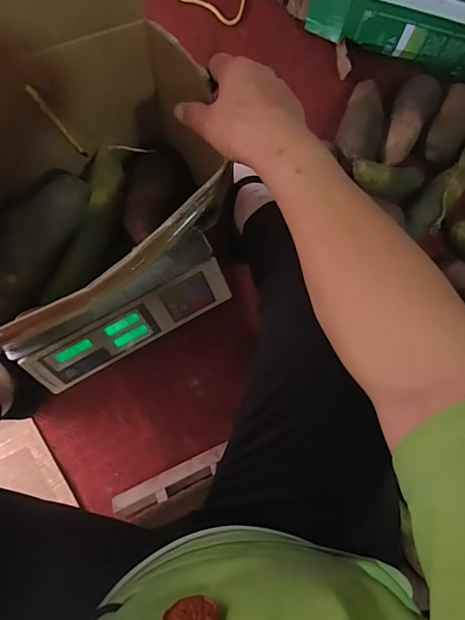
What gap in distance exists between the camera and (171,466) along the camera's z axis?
28.00 inches

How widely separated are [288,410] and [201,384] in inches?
15.43

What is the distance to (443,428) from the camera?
205 millimetres

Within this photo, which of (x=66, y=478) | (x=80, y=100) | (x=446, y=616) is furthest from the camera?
(x=66, y=478)

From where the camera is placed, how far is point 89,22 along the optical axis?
314 millimetres

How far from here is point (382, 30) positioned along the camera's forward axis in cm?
65.3

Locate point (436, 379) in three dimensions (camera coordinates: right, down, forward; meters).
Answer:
(0.109, 0.037, 0.216)

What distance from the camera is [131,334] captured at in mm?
661

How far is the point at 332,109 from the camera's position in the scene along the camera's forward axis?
2.349 ft

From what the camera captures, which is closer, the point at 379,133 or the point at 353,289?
the point at 353,289

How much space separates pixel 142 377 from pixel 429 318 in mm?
556

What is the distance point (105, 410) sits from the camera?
695 mm

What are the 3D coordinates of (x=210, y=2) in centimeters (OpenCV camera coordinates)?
(-3.7, -52.8, 69.4)

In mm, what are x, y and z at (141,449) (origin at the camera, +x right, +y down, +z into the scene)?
(-159, 244, 704)

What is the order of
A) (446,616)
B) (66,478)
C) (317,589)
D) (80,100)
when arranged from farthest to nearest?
(66,478), (80,100), (317,589), (446,616)

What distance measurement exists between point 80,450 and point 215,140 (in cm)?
59.0

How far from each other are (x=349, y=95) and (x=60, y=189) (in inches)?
21.90

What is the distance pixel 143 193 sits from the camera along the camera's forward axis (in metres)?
0.504

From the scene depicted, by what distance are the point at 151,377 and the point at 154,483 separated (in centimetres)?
18.2

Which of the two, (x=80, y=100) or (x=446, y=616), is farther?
(x=80, y=100)

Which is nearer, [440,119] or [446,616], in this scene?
[446,616]

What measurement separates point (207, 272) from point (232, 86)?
0.358 meters

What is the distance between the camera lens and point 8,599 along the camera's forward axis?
17.27 inches
